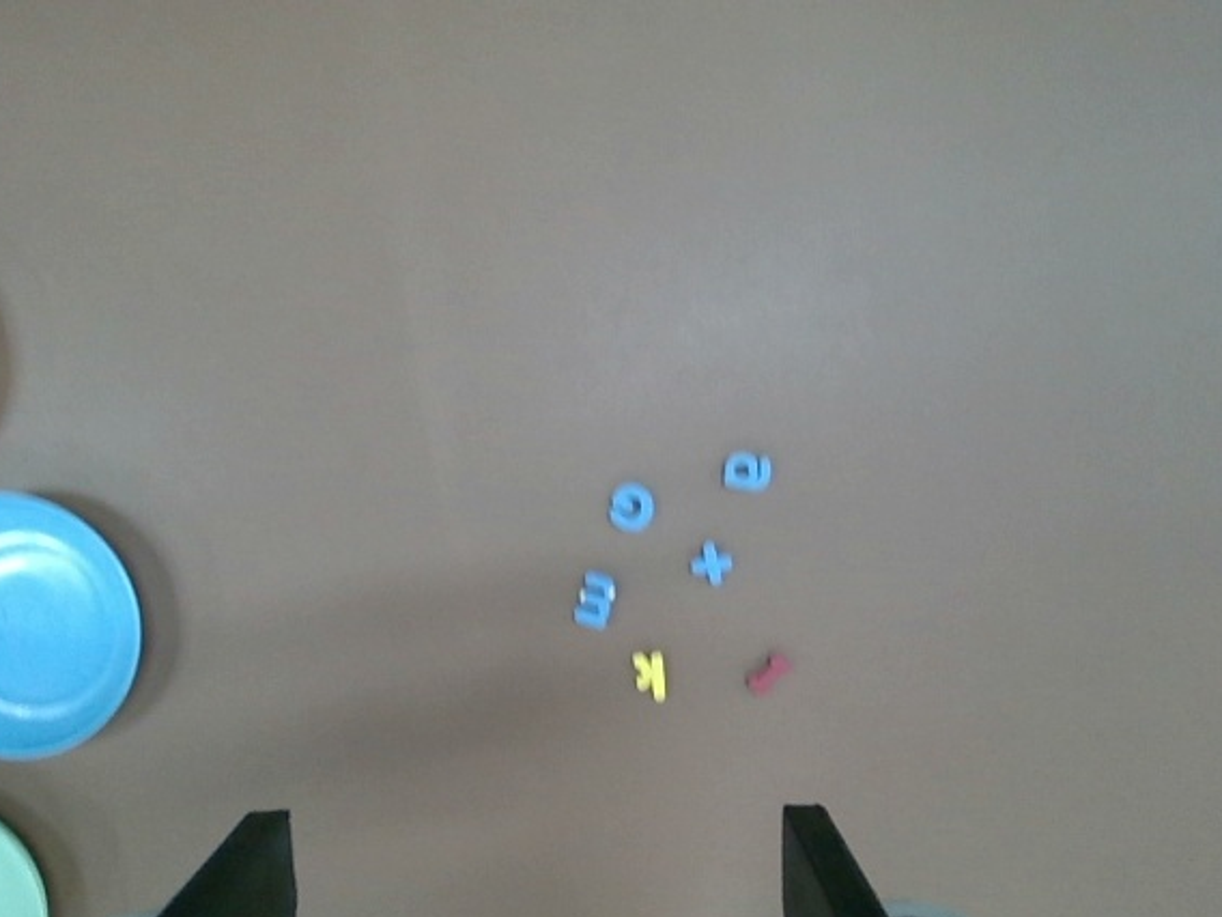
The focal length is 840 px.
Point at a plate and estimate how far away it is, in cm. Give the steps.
Position in the image: (20, 618)
Edges: (20, 494), (20, 758)
Apparent span = 758 - 494 = 264 px
True span ≈ 19.9 cm
Depth = focal length * true span / apparent span = 840 * 19.9 / 264 = 63.3 cm
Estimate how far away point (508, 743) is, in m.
0.637
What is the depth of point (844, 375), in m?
0.603
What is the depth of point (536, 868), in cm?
64.7
